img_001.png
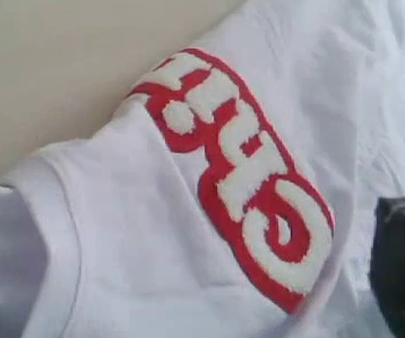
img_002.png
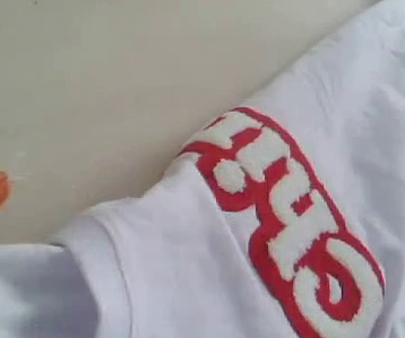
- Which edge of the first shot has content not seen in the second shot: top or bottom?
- bottom
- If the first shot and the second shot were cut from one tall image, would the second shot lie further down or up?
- up
